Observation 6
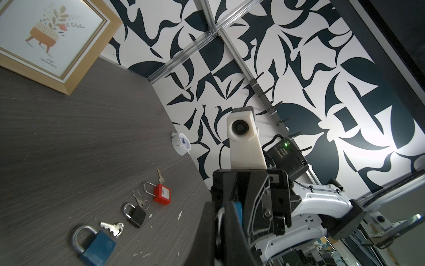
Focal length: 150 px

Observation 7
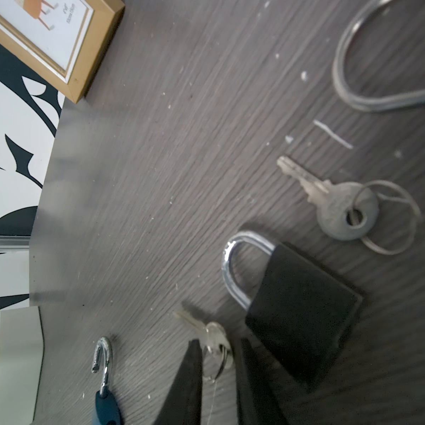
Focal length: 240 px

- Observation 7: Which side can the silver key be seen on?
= right
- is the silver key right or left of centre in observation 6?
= left
